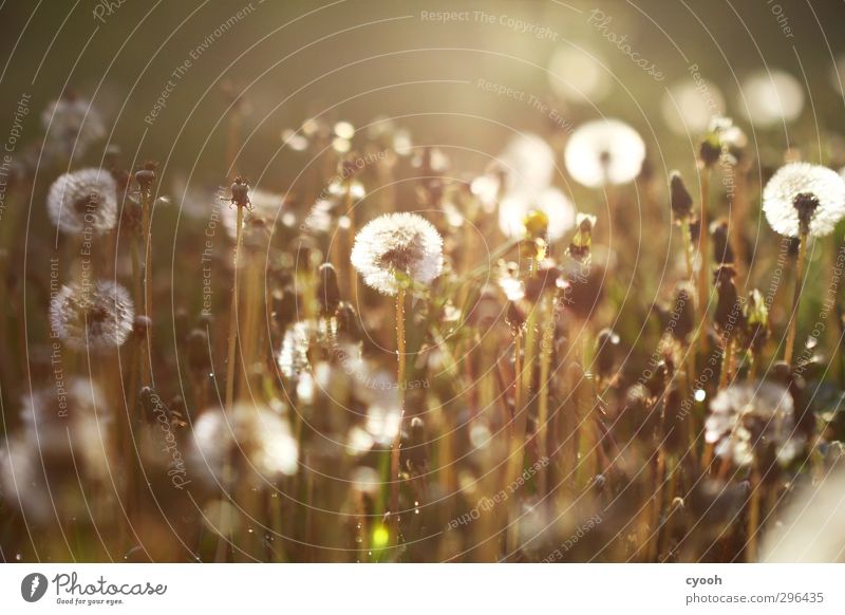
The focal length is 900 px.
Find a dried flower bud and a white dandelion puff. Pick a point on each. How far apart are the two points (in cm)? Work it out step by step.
Dried flower bud: at (727, 302), depth: about 38.5 cm
White dandelion puff: at (244, 442), depth: about 39.7 cm
Difference in the image plane: about 21.7 cm
Depth difference = 39.7 - 38.5 = 1.2 cm
Distance = sqrt(difference in the image plane^2 + depth difference^2) = sqrt(21.7^2 + 1.2^2) = 21.7 cm
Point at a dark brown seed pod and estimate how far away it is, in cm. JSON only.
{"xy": [679, 198], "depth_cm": 38.7}
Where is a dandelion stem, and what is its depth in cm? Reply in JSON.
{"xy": [398, 433], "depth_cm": 39.1}
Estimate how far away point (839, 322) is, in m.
0.414
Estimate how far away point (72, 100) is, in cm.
40.0
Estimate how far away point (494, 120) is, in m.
0.410
